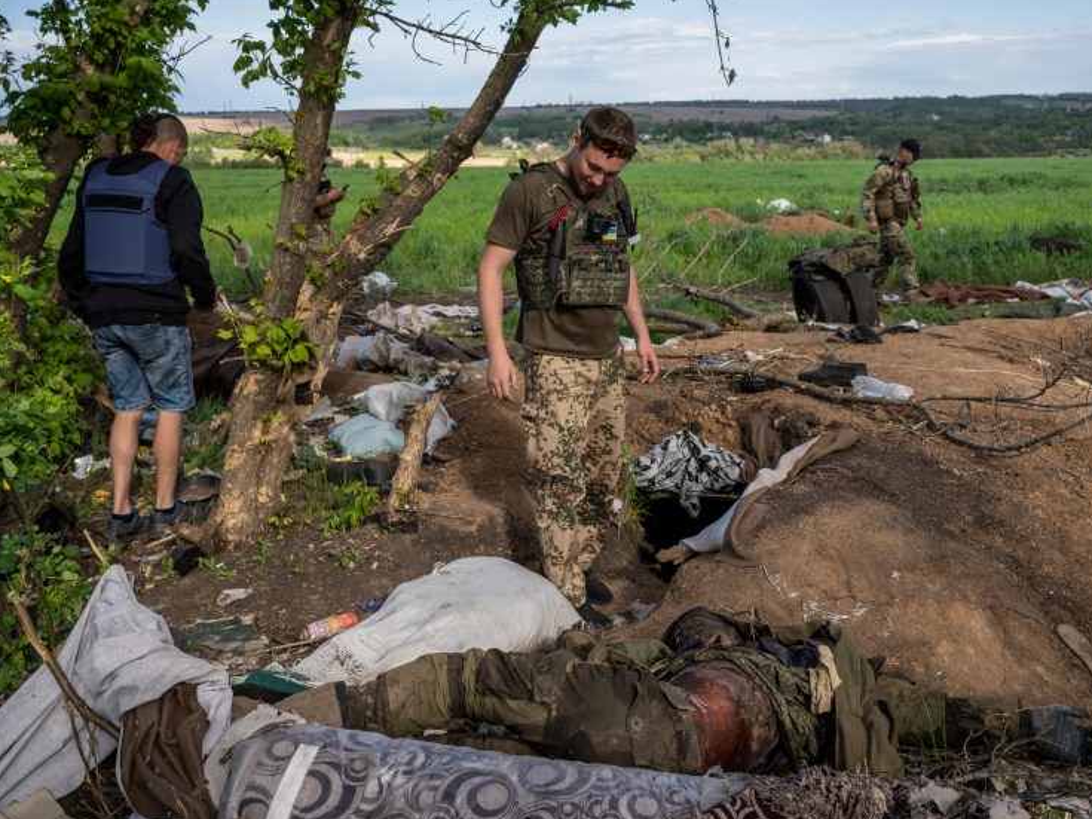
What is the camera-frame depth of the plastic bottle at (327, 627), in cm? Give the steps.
Edges: (302, 635), (358, 617)
Actual size parallel to the image plane ≈ 22.1 cm
Size in pixels = √((358 − 302)² + (635 − 617)²) = 59 px
Focal length ≈ 990 px
Distance from the camera = focal length × actual size ÷ size in pixels = 990 × 22.1 ÷ 59 = 370.8 cm
